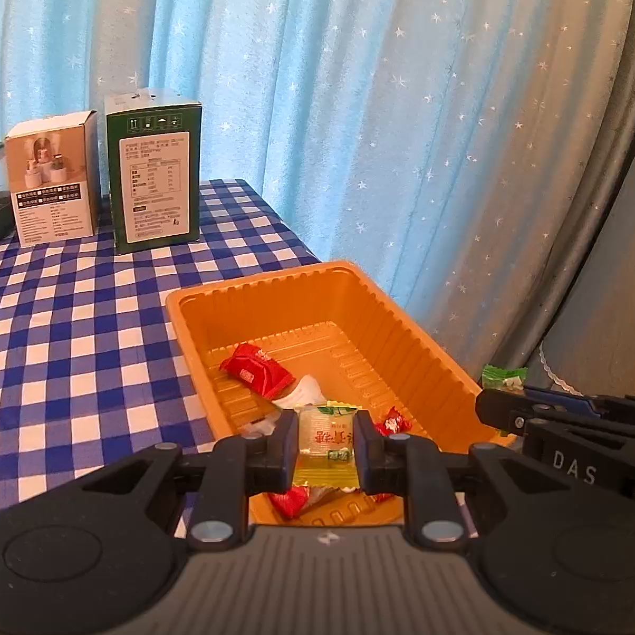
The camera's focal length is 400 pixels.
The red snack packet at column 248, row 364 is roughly 3.3cm across.
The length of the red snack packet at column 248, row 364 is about 5.7cm.
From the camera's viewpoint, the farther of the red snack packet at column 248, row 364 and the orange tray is the orange tray.
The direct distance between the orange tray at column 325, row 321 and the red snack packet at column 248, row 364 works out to 12.7cm.
